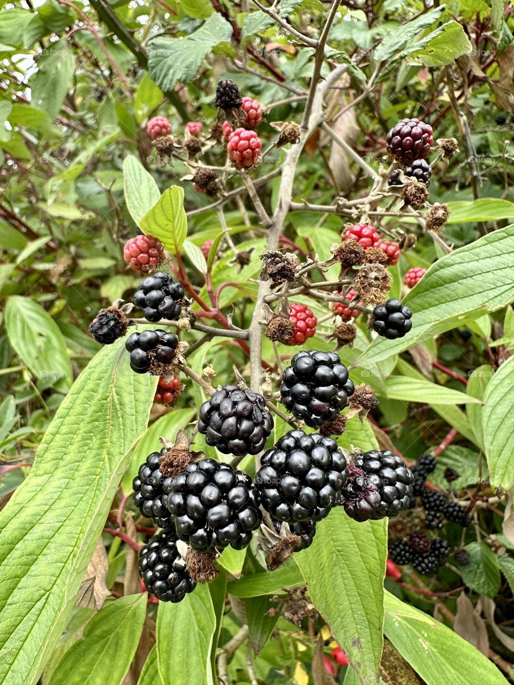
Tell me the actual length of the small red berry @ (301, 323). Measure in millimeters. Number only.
12
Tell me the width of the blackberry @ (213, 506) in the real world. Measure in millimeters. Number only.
20
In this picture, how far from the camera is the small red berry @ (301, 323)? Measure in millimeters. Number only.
172
